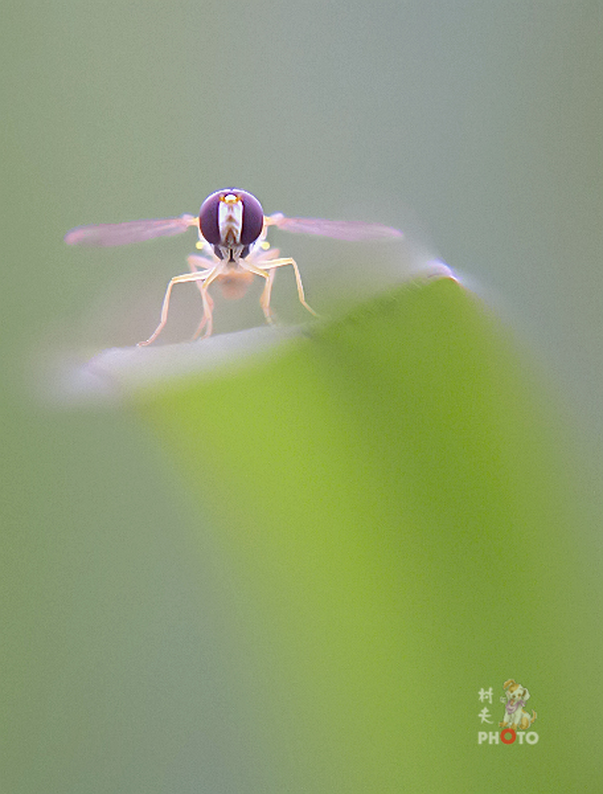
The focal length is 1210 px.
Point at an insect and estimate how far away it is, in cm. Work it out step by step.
Location: (226, 246)
Endpoints: (68, 244), (401, 236)
Size in the image = sqrt((401 - 68)^2 + (244 - 236)^2) = 333 px
True size ≈ 1.2 cm
Depth = focal length * true size / size in the image = 1210 * 1.2 / 333 = 4.4 cm
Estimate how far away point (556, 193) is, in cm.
5.0
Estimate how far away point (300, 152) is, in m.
0.052
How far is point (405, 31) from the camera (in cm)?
5.3
